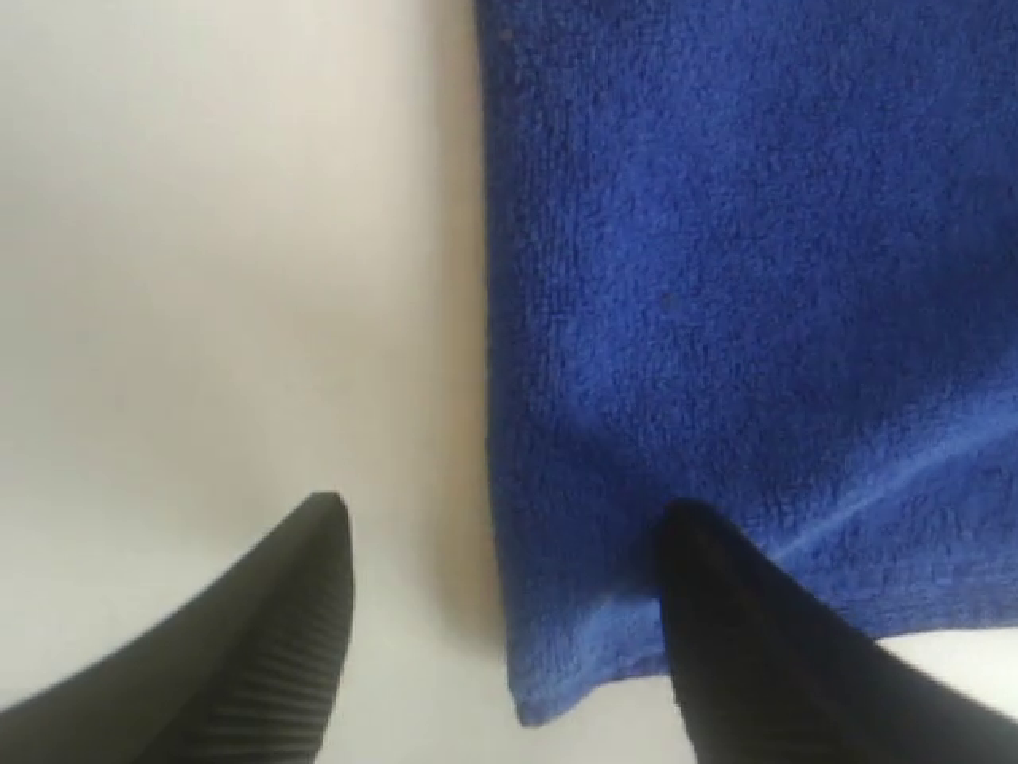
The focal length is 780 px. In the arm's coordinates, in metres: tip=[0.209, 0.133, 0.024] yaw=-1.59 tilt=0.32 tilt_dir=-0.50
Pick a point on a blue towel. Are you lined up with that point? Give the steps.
Blue towel: at (754, 198)
Going straight down, the gripper lands at: (495, 539)
Error right in the image ≈ 0.044 m
Error up in the image ≈ 0.057 m
Image right, in the arm's axes = (cos(yaw), sin(yaw)) = (cos(-1.59), sin(-1.59)) = (-0.019, -1.000)
Image up, in the arm's axes = (-sin(yaw), cos(yaw)) = (1.000, -0.019)
Move = error right × image right + error up × image up = 0.044 × (-0.019, -1.000) + 0.057 × (1.000, -0.019) = (0.056, -0.045) m
Goal = tip + move = (0.209, 0.133) + (0.056, -0.045) = (0.265, 0.088) m
Distance to move = √(0.056² + (-0.045)²) = 0.072 m
Lined up (within 0.02 m)? 0.072 ≥ 0.02, so no
